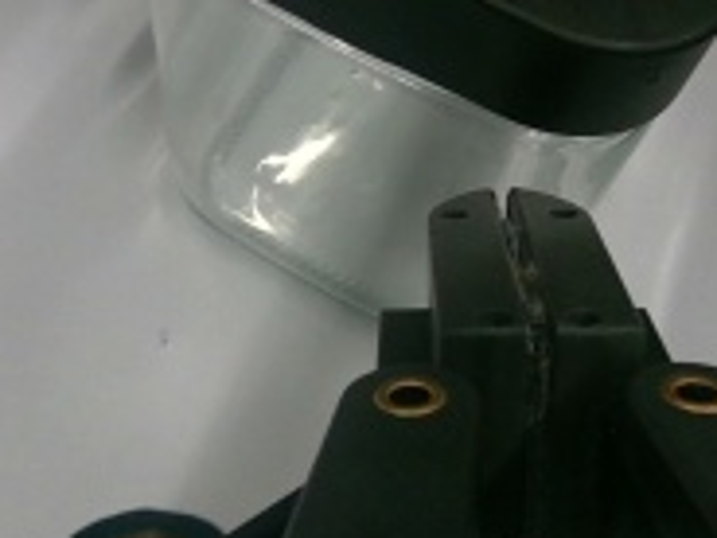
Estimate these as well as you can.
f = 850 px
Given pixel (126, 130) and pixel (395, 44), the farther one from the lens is pixel (126, 130).
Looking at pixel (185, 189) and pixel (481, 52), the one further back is pixel (185, 189).
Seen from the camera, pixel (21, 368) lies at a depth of 14.6cm.
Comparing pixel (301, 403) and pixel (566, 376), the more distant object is pixel (301, 403).
